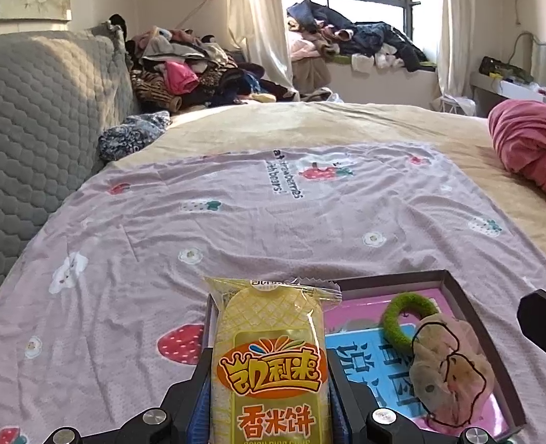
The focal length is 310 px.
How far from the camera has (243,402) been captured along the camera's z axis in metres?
0.085

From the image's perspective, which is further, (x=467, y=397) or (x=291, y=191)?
(x=291, y=191)

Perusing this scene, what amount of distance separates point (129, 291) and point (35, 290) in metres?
0.186

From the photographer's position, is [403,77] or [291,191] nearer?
[291,191]

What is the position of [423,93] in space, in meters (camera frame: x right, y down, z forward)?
(1.368, -1.250, 2.510)

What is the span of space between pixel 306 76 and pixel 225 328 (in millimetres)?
2592

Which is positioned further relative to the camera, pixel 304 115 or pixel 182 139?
pixel 304 115

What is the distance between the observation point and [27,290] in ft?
1.277

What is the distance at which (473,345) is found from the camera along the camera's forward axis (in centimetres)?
24.3

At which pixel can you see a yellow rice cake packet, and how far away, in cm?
(270, 384), 8.8 cm

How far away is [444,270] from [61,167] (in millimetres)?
965

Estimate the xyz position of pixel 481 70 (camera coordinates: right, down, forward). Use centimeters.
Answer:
(200.8, -160.2, 232.8)

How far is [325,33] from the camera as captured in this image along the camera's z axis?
234.7 cm

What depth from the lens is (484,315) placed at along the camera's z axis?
0.323 metres

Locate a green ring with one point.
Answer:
[404,316]

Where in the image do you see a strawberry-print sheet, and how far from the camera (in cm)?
(226,228), 49.8 cm

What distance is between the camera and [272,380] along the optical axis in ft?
0.291

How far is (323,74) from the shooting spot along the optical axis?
2.403m

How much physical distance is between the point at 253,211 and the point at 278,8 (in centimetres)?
220.5

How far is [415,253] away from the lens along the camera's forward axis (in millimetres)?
424
